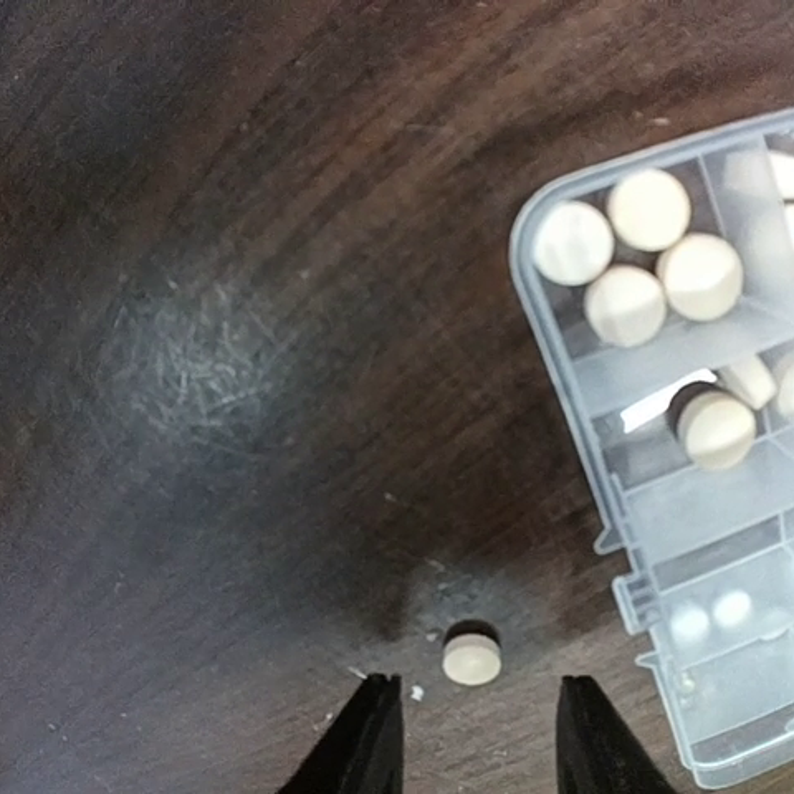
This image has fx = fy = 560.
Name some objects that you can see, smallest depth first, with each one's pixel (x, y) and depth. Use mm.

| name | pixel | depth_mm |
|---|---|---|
| white round pill | [650, 209] | 70 |
| white round pill | [573, 243] | 73 |
| white round pill | [700, 275] | 73 |
| white round pill | [624, 306] | 76 |
| white round pill | [750, 379] | 78 |
| white round pill | [715, 430] | 82 |
| white round pill | [731, 609] | 99 |
| white round pill | [688, 626] | 100 |
| white round pill | [468, 659] | 101 |

